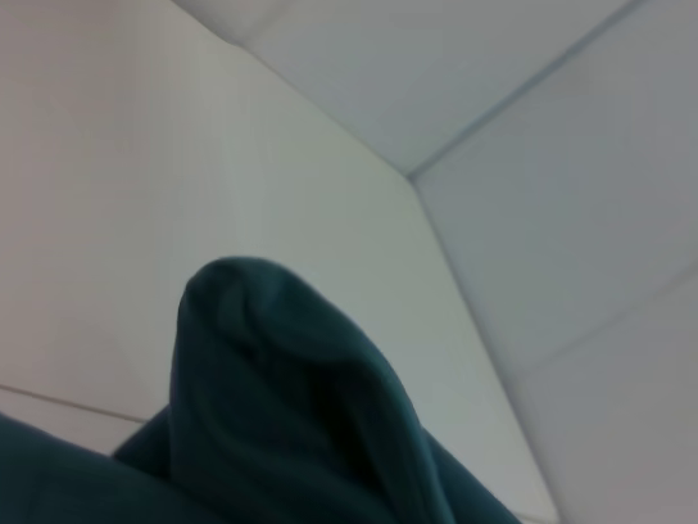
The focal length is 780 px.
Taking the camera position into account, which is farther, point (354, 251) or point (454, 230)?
point (454, 230)

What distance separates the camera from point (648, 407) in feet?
2.915

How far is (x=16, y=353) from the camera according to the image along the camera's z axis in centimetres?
41.4

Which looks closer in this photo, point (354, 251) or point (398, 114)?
point (354, 251)

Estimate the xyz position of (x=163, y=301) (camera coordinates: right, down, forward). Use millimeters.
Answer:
(-128, 27, 543)

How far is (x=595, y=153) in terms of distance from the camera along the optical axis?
102.9cm

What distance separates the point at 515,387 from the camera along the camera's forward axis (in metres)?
1.001

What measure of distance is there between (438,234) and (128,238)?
2.182ft

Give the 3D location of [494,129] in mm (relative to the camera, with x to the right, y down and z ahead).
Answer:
(212, -194, 1148)

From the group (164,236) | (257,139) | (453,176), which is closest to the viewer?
(164,236)

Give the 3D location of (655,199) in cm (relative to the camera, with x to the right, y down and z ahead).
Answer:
(37.1, -7.5, 95.8)

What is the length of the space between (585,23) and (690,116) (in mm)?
217

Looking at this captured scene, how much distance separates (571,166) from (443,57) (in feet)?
0.740

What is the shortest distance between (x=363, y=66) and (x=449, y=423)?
0.490m

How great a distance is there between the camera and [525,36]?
42.50 inches

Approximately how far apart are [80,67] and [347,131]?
0.511 meters

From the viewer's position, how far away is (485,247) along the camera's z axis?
3.591 feet

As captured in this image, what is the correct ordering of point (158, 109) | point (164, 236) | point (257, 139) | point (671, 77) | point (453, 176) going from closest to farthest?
point (164, 236)
point (158, 109)
point (257, 139)
point (671, 77)
point (453, 176)

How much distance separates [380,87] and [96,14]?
443 mm

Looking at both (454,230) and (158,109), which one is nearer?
(158,109)

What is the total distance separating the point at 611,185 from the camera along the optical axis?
1.001 meters

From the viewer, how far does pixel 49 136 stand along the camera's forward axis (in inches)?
21.70

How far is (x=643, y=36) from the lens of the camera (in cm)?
103.8
